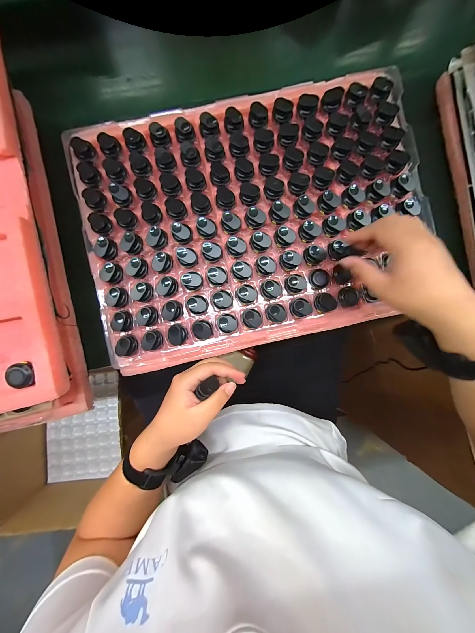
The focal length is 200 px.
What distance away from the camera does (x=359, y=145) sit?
11.91 inches

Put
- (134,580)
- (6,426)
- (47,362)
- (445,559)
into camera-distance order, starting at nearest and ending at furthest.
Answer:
(445,559) < (134,580) < (47,362) < (6,426)

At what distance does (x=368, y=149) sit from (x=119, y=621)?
1.884 feet

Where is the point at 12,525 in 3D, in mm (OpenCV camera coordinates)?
(-644, 599, 580)

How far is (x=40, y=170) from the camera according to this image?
309mm

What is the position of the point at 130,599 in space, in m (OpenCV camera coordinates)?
(-0.085, 0.226, 0.161)

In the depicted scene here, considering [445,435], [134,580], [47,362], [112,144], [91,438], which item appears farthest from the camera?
[91,438]

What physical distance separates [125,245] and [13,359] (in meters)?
0.194

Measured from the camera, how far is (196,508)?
211mm

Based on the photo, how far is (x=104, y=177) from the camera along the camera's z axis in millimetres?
298

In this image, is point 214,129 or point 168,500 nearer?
point 168,500

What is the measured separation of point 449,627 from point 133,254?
0.444 metres

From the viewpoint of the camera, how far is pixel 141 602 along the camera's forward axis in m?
0.161

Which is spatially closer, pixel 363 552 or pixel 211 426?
pixel 363 552

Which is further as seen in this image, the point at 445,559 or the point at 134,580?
the point at 134,580

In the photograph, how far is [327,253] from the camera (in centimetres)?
30.3

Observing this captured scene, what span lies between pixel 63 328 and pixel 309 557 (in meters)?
0.385

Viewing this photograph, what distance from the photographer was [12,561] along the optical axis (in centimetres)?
102.2

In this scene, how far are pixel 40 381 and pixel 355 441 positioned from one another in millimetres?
1138

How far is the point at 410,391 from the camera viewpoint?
502 millimetres

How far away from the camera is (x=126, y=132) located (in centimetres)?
28.6

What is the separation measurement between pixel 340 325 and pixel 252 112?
13.29 inches

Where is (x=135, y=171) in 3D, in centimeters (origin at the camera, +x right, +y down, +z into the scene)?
(-15.0, -21.4, 29.8)
